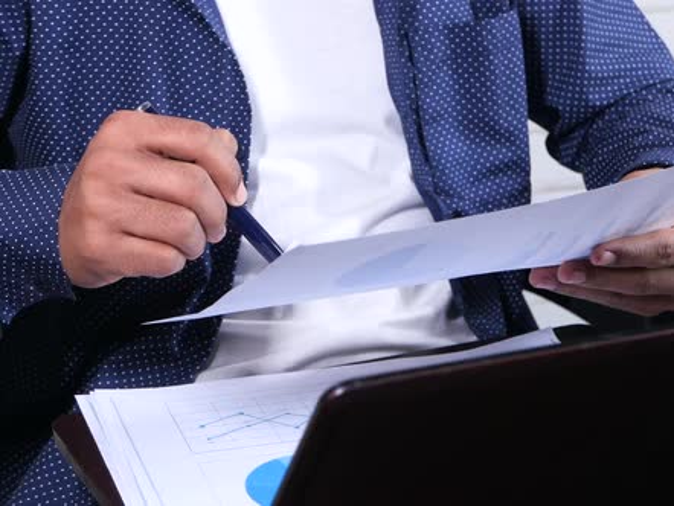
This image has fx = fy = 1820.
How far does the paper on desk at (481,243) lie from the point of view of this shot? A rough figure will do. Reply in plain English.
Along the camera's viewing axis, the paper on desk at (481,243) is 0.89 m out.
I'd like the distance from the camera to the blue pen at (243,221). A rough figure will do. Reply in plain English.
As far as I can tell, the blue pen at (243,221) is 0.99 m from the camera.
